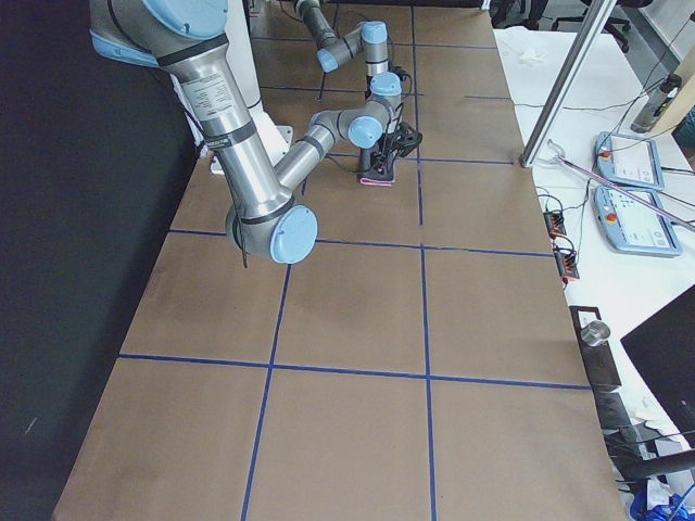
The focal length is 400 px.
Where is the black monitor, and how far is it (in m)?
(662, 345), 0.878 m
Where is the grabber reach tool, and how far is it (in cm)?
(557, 153), 162.6 cm
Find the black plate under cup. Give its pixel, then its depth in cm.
(599, 363), 106.4 cm
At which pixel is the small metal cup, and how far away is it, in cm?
(594, 333), 108.0 cm
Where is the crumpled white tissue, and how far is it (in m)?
(529, 58), 2.036 m
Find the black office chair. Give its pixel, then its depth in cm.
(609, 25), 101.1 cm
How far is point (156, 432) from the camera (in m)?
0.931
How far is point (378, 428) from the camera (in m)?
0.936
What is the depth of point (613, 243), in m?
1.350
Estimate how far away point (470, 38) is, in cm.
196.0
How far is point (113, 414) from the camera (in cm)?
95.4
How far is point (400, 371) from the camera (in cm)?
101.5
